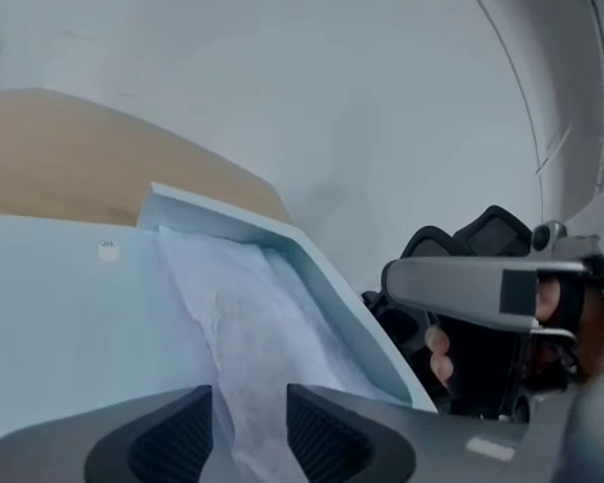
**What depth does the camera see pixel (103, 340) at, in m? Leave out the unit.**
0.089

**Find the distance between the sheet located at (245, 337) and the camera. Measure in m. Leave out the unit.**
0.162

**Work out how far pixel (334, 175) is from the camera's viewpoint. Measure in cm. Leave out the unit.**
93.9

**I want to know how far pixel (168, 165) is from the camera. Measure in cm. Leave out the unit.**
39.3

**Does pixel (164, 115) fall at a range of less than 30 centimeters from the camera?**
No

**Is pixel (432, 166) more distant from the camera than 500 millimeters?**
Yes

